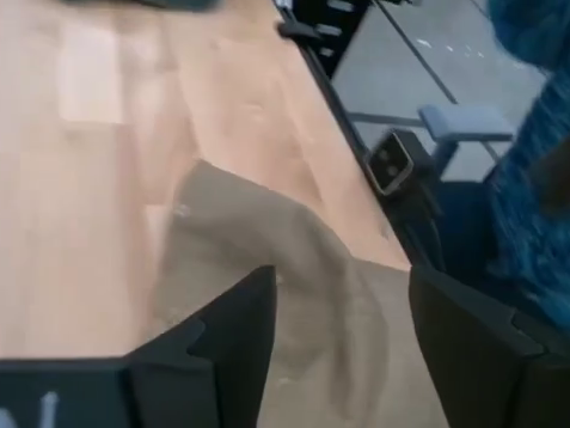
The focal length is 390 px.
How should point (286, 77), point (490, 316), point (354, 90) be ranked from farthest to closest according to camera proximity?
point (354, 90)
point (286, 77)
point (490, 316)

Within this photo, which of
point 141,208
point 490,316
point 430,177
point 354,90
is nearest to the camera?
point 490,316

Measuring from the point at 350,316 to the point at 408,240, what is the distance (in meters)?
0.096

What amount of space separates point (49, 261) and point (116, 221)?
0.143 ft

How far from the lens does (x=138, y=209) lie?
0.263m

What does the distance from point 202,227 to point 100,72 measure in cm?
18.2

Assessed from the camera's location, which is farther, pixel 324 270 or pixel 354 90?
pixel 354 90

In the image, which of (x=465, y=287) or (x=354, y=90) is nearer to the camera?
(x=465, y=287)

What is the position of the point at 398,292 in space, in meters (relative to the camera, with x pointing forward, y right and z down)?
(0.294, 0.088, 0.061)

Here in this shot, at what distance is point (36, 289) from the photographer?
21.3 centimetres

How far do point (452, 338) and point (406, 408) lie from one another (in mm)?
194

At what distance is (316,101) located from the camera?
1.357 feet

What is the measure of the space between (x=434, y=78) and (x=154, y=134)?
2.628m

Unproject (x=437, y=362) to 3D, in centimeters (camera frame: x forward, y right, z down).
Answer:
(8.6, 3.5, 3.4)

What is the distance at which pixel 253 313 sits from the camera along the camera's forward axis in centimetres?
7.9

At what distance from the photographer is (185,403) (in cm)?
4.8

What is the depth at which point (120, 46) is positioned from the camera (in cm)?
35.7

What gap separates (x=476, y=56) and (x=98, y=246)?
3.432m

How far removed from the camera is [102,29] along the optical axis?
1.192 feet

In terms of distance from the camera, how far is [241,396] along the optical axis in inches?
2.85

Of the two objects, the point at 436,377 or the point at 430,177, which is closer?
the point at 436,377

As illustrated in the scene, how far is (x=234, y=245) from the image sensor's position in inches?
9.80

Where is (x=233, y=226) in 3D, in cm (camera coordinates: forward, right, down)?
(24.5, -3.2, 0.8)
